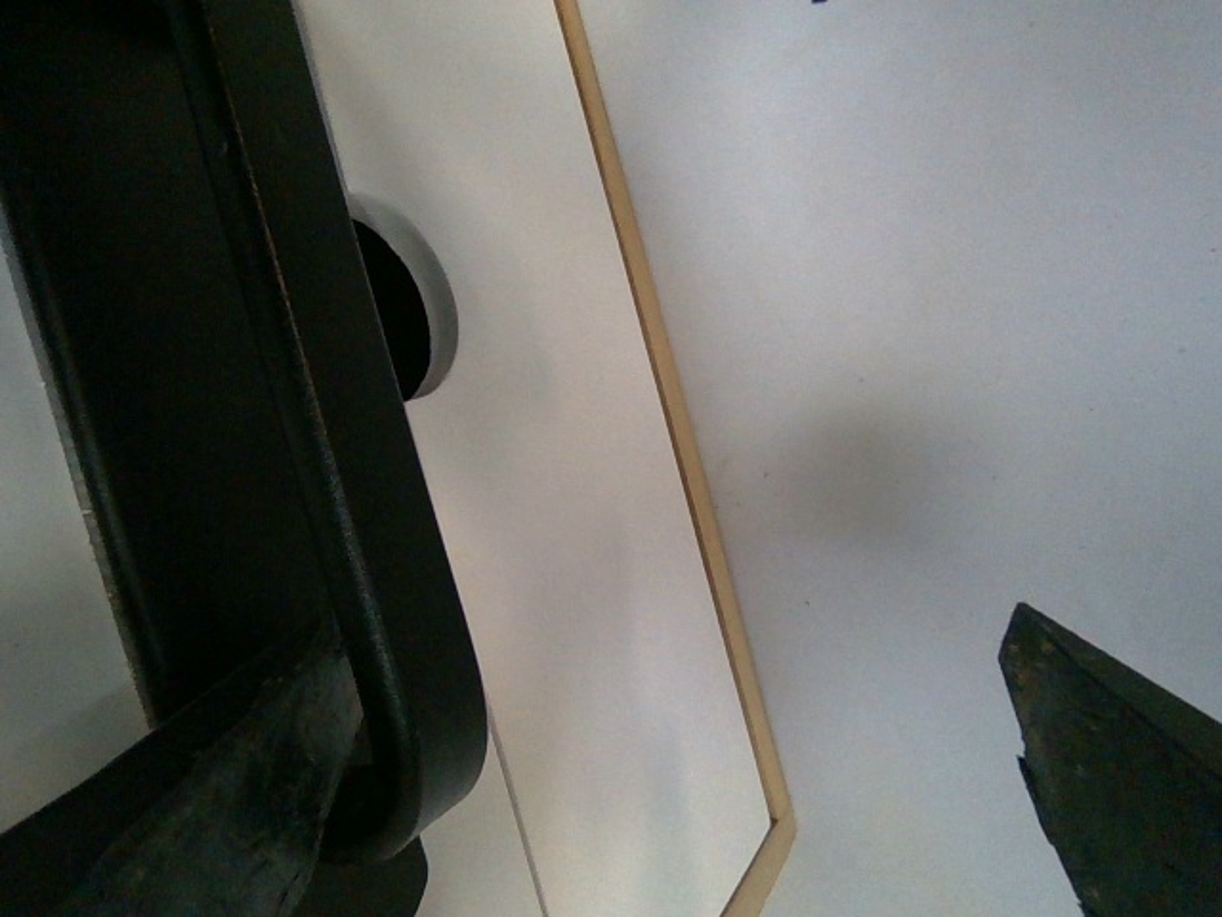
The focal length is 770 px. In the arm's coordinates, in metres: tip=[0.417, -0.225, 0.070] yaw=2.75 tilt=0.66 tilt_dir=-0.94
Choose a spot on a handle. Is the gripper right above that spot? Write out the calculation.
Handle: at (335, 423)
Going straight down, the gripper lands at: (910, 460)
Error right in the picture ≈ -0.030 m
Error up in the picture ≈ 0.025 m
Picture right, in the arm's axes = (cos(yaw), sin(yaw)) = (cos(2.75), sin(2.75)) = (-0.924, 0.382)
Picture up, in the arm's axes = (-sin(yaw), cos(yaw)) = (-0.382, -0.924)
Move = error right · picture right + error up · picture up = -0.030 · (-0.924, 0.382) + 0.025 · (-0.382, -0.924) = (0.018, -0.035) m
Goal = tip + move = (0.417, -0.225) + (0.018, -0.035) = (0.435, -0.260) m
Length of the move = √(0.018² + (-0.035)²) = 0.039 m
Lined up (within 0.02 m)? 0.039 ≥ 0.02, so no
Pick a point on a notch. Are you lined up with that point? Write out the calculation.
Notch: at (426, 304)
Going straight down, the gripper lands at: (910, 460)
Error right in the picture ≈ -0.077 m
Error up in the picture ≈ 0.040 m
Picture right, in the arm's axes = (cos(yaw), sin(yaw)) = (cos(2.75), sin(2.75)) = (-0.924, 0.382)
Picture up, in the arm's axes = (-sin(yaw), cos(yaw)) = (-0.382, -0.924)
Move = error right · picture right + error up · picture up = -0.077 · (-0.924, 0.382) + 0.040 · (-0.382, -0.924) = (0.056, -0.066) m
Goal = tip + move = (0.417, -0.225) + (0.056, -0.066) = (0.473, -0.291) m
Length of the move = √(0.056² + (-0.066)²) = 0.087 m
Lined up (within 0.02 m)? 0.087 ≥ 0.02, so no
